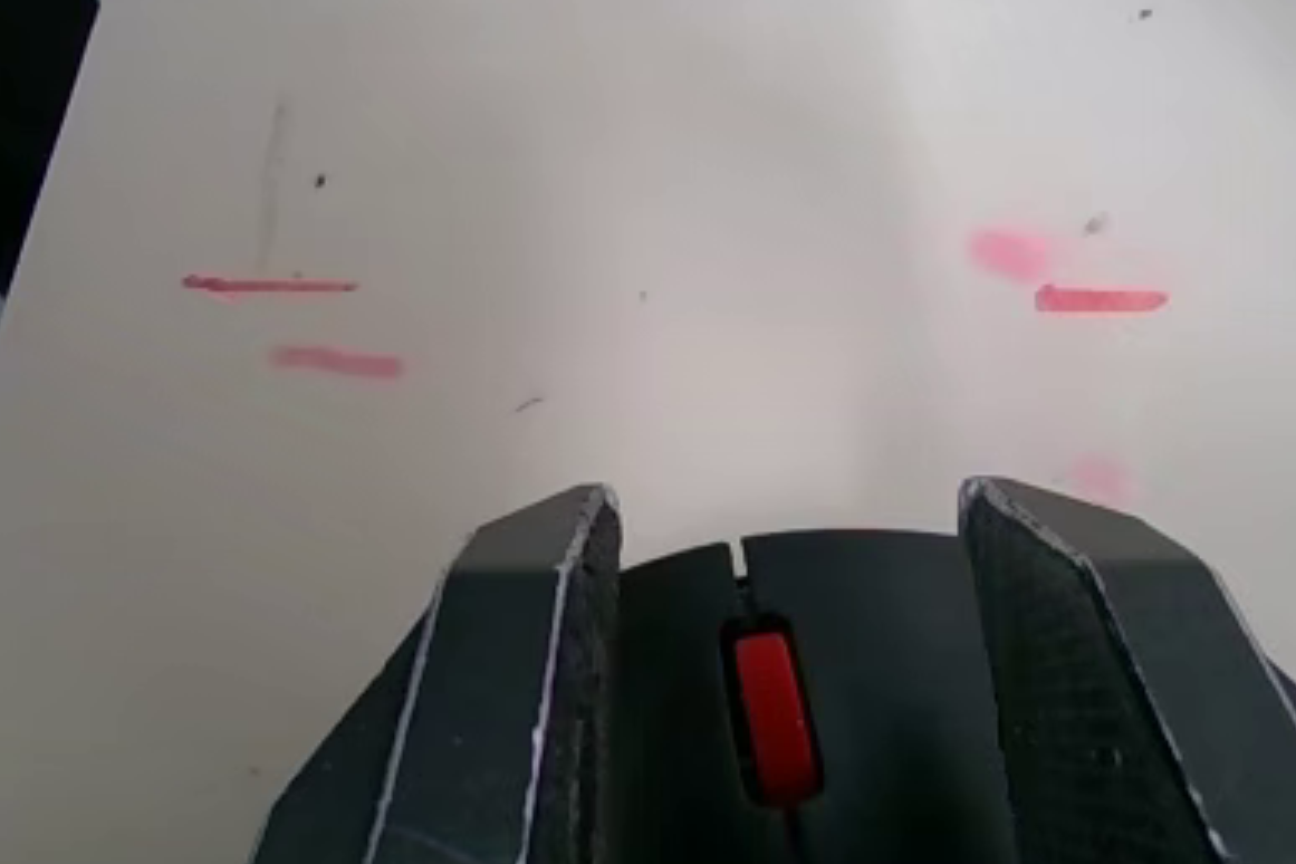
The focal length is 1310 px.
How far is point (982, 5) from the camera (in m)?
0.163
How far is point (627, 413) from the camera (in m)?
0.142
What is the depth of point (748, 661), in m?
0.105
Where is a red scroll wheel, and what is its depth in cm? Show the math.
Location: (761, 708)
Edge pixels: (757, 632), (793, 810)
Size in pixels = √((793 − 757)² + (810 − 632)²) = 182 px
Physical size ≈ 1.4 cm
Distance = focal length × physical size / size in pixels = 1310 × 1.4 / 182 = 10.1 cm
